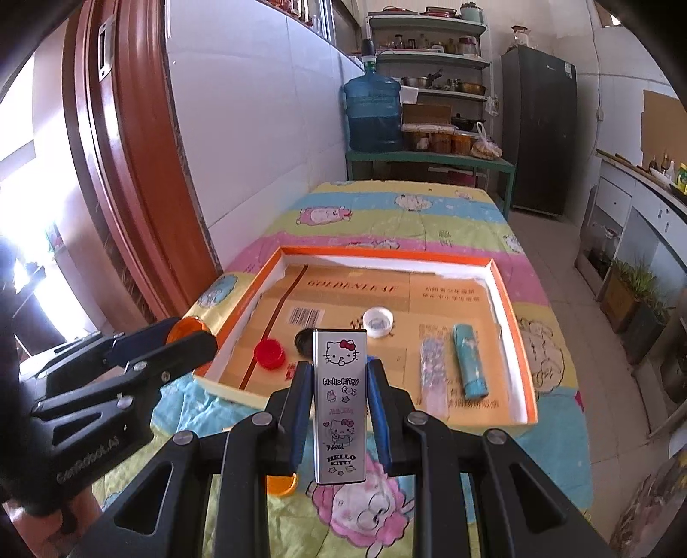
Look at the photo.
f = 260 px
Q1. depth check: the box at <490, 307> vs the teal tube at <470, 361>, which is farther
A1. the box

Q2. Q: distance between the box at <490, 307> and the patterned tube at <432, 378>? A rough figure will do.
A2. around 5 inches

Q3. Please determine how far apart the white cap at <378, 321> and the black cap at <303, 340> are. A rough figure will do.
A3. around 3 inches

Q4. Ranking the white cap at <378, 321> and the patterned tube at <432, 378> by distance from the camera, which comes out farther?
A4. the white cap

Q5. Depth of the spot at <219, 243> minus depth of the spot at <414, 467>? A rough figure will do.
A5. around 13 inches

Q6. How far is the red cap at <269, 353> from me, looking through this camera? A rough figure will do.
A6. around 10 inches

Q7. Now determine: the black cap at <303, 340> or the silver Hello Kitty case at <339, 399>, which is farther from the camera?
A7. the black cap

